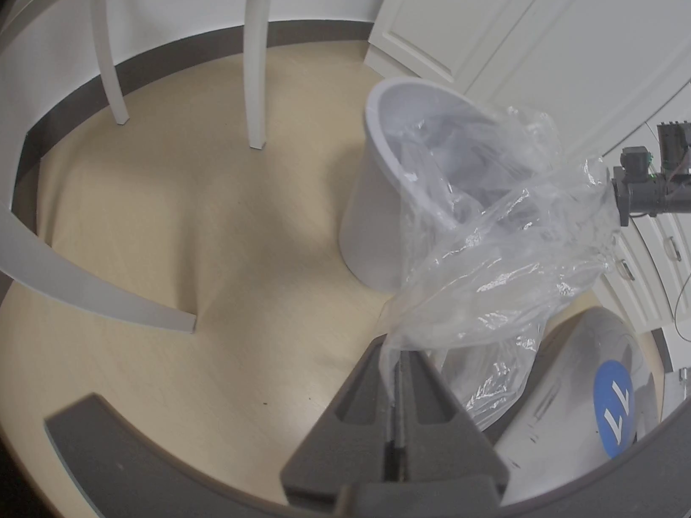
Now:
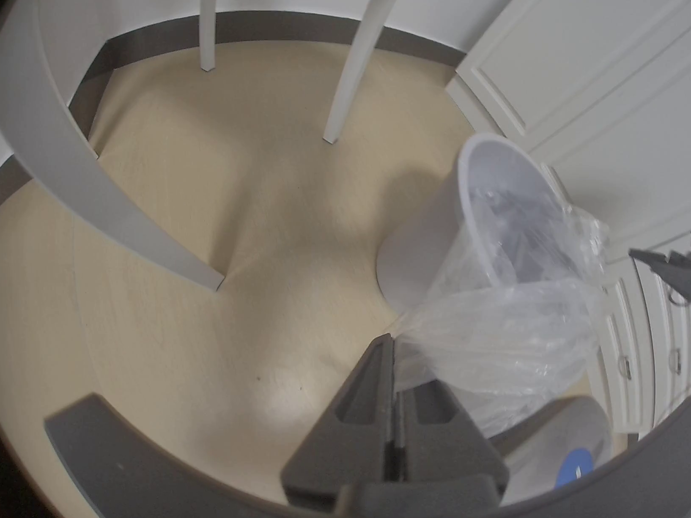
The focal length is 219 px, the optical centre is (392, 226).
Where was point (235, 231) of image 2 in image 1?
[192, 268]
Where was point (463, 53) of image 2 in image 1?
[371, 23]
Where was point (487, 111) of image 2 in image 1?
[410, 70]
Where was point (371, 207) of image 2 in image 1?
[319, 197]
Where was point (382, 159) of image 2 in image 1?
[316, 148]
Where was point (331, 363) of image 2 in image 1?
[331, 363]
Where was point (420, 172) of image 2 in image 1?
[359, 148]
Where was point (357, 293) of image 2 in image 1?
[332, 285]
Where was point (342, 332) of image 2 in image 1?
[330, 329]
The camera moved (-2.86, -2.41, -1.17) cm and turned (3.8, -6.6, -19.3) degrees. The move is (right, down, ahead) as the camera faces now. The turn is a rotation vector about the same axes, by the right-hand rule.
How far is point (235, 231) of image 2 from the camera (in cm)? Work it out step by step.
Same point in image 1: (192, 268)
Lens distortion: too large to triangulate
Depth by eye ~ 28.6 cm
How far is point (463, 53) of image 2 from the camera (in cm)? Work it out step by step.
Same point in image 1: (371, 23)
Lens distortion: too large to triangulate
Depth by eye ~ 84.3 cm
